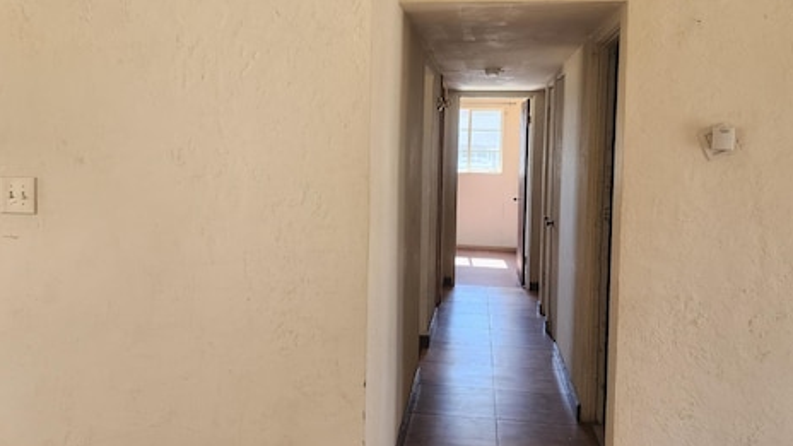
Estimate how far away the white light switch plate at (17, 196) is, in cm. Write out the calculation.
Opposite edges: (19, 177), (19, 214)
Physical size: about 12.1 cm
Apparent size = 214 - 177 = 37 px
Focal length: about 670 px
Depth = focal length * physical size / apparent size = 670 * 12.1 / 37 = 219.1 cm
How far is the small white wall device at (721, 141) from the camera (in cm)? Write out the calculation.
Opposite edges: (701, 141), (737, 141)
Physical size: about 13.3 cm
Apparent size = 737 - 701 = 36 px
Depth = focal length * physical size / apparent size = 670 * 13.3 / 36 = 247.5 cm
